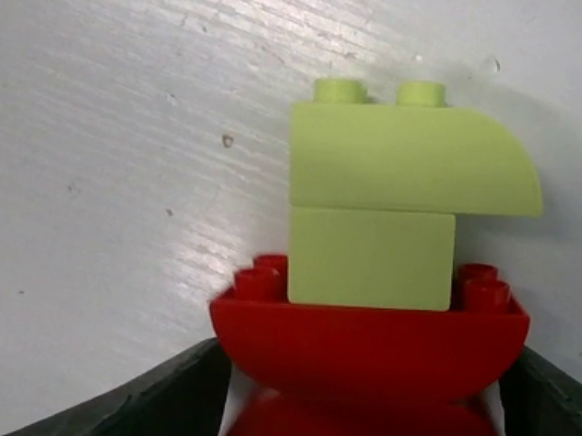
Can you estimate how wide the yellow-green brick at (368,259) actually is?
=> My estimate is 1.8cm.
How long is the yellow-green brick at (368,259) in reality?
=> It measures roughly 3.1cm.
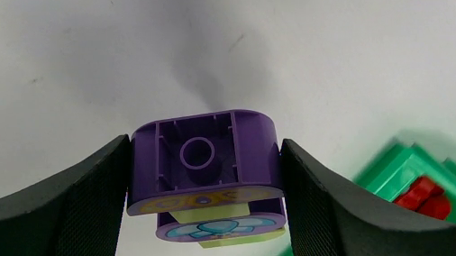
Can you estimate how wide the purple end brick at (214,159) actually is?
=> My estimate is 3.4cm.
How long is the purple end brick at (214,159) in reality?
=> It measures roughly 5.5cm.
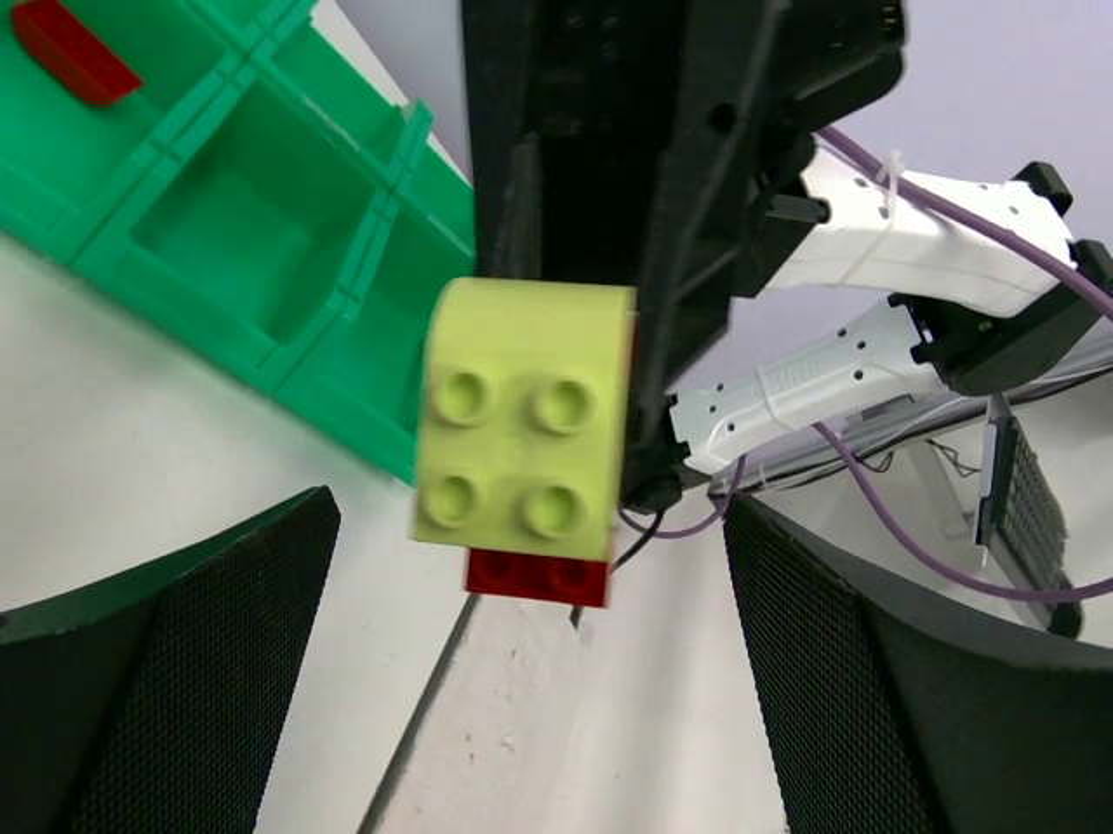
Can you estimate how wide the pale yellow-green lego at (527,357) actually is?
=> My estimate is 3.2cm.
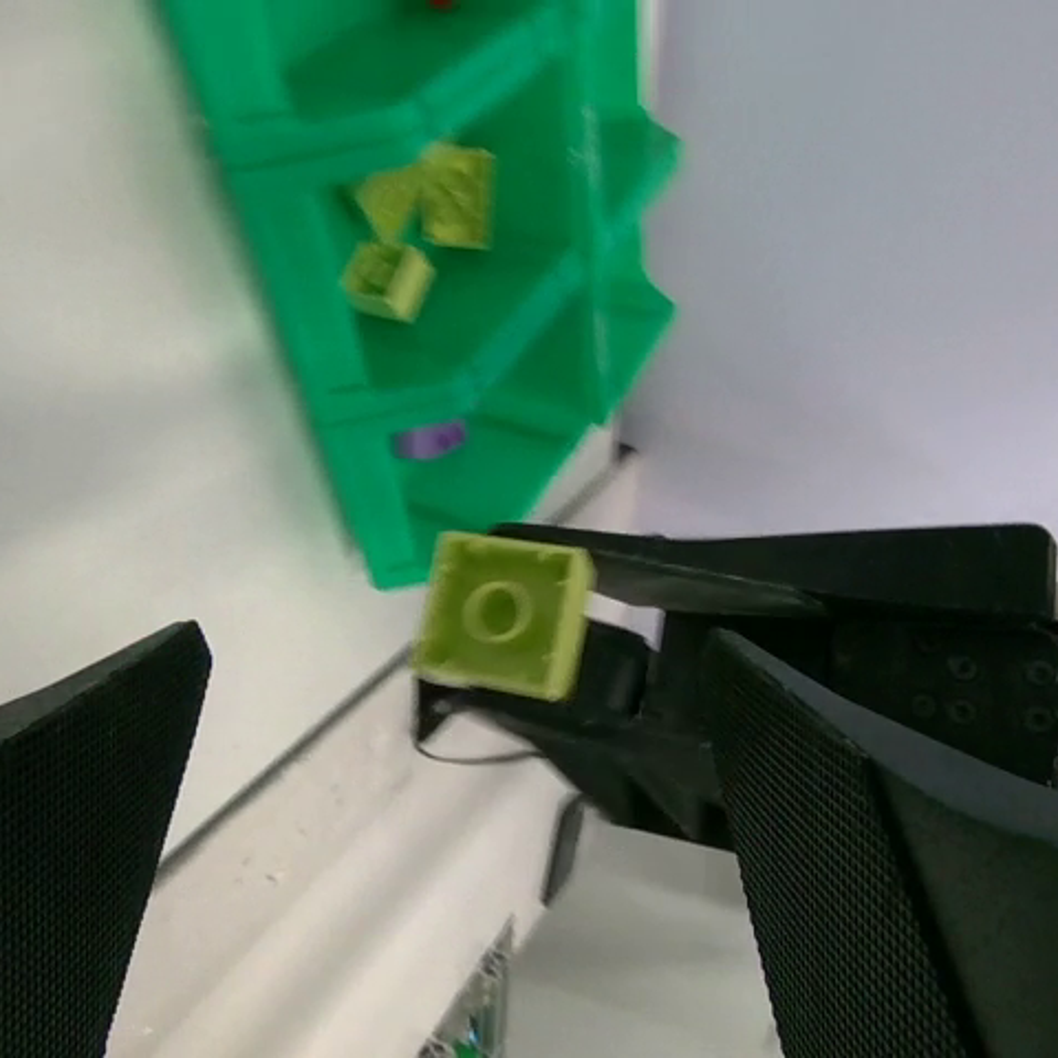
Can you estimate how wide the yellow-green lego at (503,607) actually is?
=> My estimate is 3.3cm.
